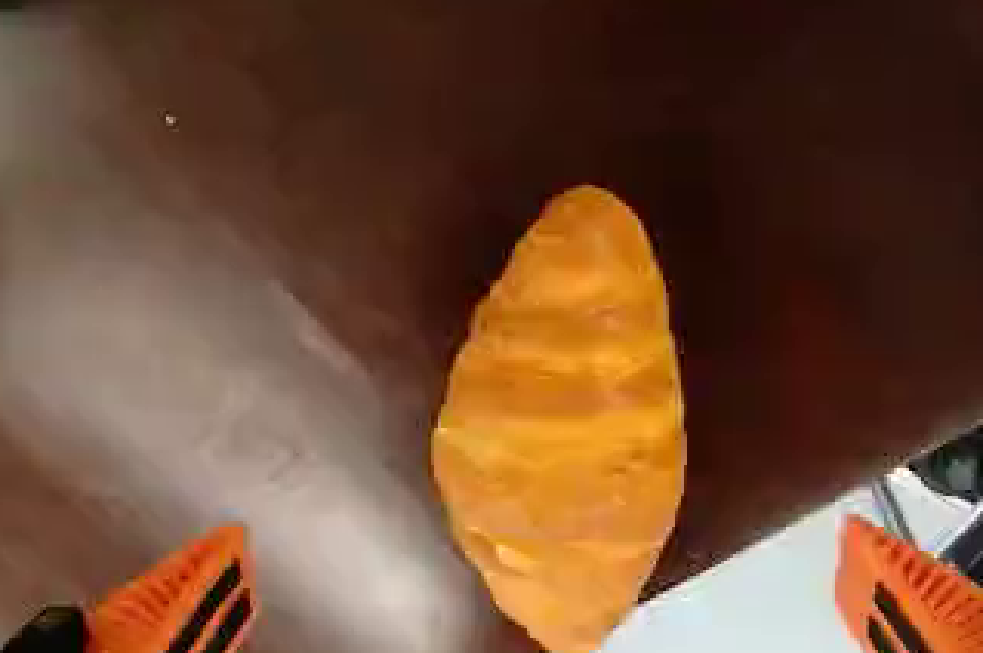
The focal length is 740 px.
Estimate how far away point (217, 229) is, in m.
0.214
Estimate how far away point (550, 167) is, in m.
0.193
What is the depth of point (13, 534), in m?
0.276
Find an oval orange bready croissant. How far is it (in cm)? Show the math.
Position in the image: (559, 438)
Opposite edges: (451, 384), (682, 452)
Size in the image = sqrt((682 - 451)**2 + (452 - 384)**2) = 241 px
Actual size ~ 6.1 cm
Depth = focal length * actual size / size in the image = 740 * 6.1 / 241 = 18.7 cm
